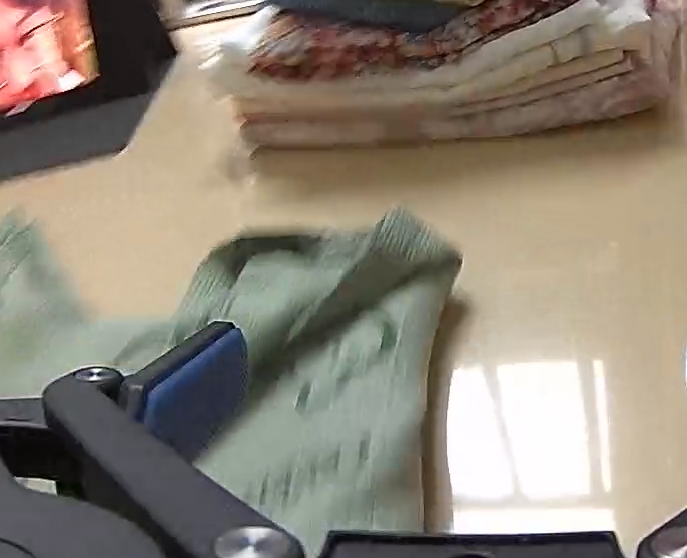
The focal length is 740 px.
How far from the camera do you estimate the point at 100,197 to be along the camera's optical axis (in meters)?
0.471

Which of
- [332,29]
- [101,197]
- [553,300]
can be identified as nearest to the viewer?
[553,300]

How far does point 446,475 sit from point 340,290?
86 mm

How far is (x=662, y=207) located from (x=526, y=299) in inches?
3.24

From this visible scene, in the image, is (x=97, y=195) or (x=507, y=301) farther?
(x=97, y=195)

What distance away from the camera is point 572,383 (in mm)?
259

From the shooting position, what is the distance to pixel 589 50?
1.191 ft

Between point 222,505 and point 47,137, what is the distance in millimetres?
585

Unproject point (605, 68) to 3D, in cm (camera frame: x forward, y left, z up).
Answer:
(37.1, -13.9, 11.1)

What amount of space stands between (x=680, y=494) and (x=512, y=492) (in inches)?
2.11

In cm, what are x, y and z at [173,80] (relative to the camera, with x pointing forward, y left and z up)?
(60.5, 14.6, 16.1)

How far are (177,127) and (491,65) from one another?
9.78 inches

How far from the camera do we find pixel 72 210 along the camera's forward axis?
1.530 ft

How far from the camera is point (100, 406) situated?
8.7 cm

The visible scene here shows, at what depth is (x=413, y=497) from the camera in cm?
23.5

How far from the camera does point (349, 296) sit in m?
0.295

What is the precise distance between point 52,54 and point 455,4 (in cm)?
40.3

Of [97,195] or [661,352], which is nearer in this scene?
[661,352]

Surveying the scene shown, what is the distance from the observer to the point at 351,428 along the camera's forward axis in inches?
10.32

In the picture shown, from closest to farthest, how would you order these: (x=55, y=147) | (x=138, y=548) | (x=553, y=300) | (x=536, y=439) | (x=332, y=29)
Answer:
(x=138, y=548), (x=536, y=439), (x=553, y=300), (x=332, y=29), (x=55, y=147)

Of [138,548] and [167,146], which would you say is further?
[167,146]

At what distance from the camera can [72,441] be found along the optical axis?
81 mm

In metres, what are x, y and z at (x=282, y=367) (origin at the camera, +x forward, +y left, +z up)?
(0.293, 0.024, -0.035)
